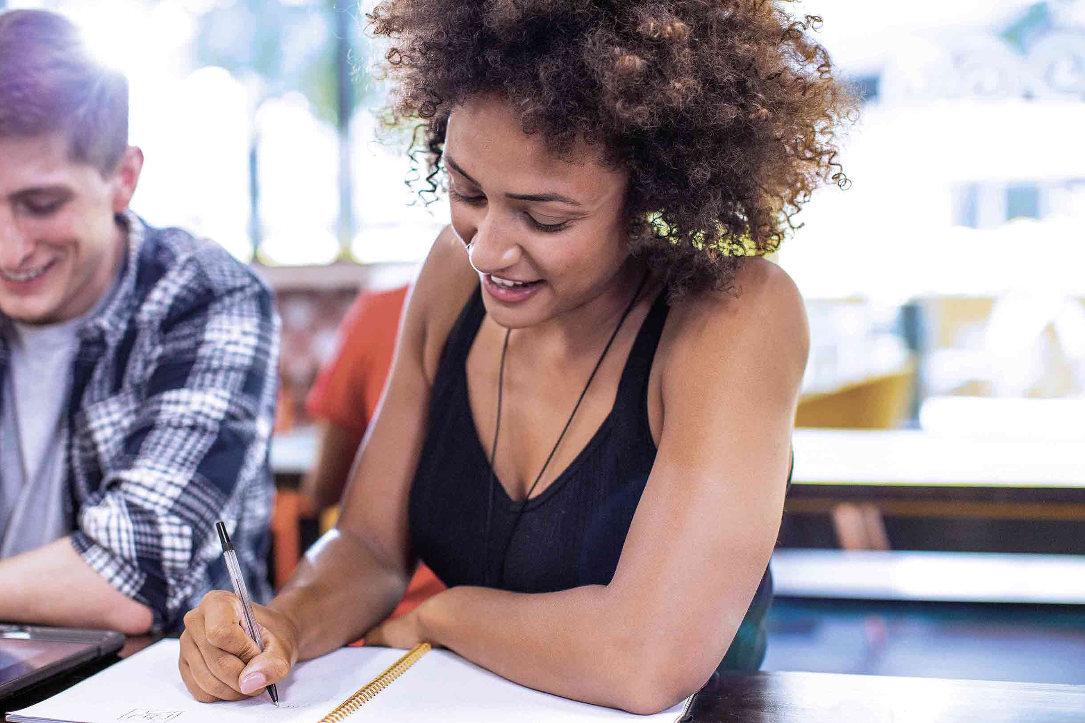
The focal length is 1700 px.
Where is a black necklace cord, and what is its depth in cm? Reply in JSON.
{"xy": [555, 443], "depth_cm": 143.0}
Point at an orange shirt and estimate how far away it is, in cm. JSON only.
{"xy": [365, 388], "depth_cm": 209.1}
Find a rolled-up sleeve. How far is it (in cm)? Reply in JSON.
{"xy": [190, 454], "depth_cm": 158.9}
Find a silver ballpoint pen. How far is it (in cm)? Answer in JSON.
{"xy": [242, 595], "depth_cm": 125.3}
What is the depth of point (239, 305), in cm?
173.1
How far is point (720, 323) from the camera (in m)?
1.325
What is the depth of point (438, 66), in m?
1.342
